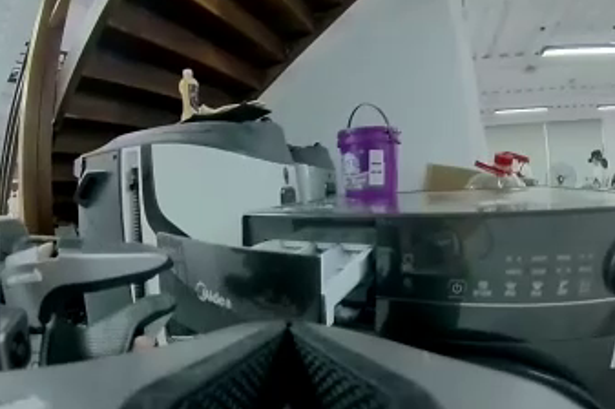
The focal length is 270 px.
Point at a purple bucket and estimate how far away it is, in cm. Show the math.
Pixel: (369, 152)
Opposite edges: (340, 153), (396, 153)
Size in the image = 396 − 340 = 56 px
Physical size ≈ 13.9 cm
Depth = focal length × physical size ÷ size in the image = 270 × 13.9 ÷ 56 = 67.0 cm
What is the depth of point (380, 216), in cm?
29.3
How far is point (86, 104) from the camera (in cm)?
126.5
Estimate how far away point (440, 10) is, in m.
1.470
